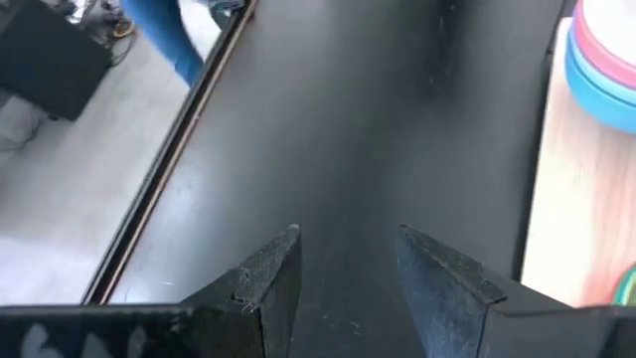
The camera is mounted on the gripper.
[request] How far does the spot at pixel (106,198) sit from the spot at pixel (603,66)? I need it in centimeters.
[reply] Roughly 253.9 centimeters
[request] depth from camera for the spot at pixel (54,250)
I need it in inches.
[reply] Roughly 84.7 inches
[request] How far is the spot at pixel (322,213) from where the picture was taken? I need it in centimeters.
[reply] Roughly 41.7 centimeters
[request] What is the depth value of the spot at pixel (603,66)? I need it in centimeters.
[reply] Roughly 22.2 centimeters
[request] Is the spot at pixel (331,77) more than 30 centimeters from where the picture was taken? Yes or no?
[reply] Yes
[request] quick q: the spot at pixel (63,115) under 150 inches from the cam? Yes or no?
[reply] Yes
